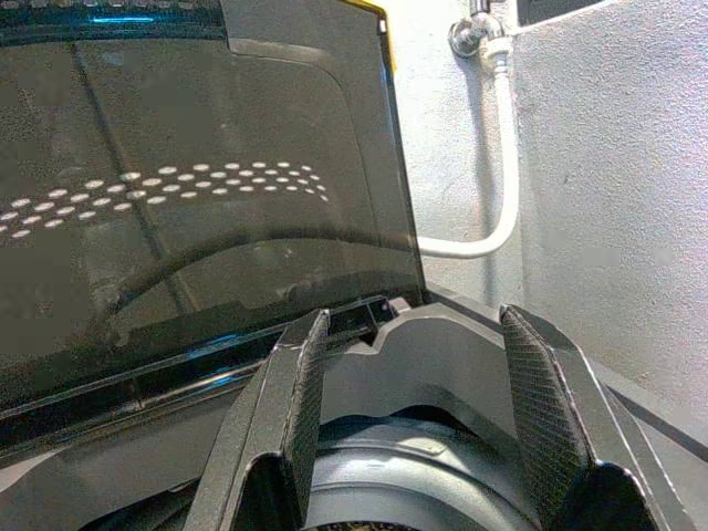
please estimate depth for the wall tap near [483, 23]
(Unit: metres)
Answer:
About 0.570 metres.
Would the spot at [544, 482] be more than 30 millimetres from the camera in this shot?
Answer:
yes
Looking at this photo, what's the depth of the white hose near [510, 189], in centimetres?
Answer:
It's 55.6 centimetres away.
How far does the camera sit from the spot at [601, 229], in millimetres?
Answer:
It's 628 millimetres away.
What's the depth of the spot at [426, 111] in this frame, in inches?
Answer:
24.2 inches or so.
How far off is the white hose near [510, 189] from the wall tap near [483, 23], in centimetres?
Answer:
It comes to 21.6 centimetres.
